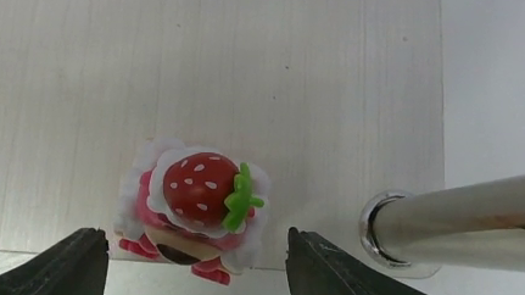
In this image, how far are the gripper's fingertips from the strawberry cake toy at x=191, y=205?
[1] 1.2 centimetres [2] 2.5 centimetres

2

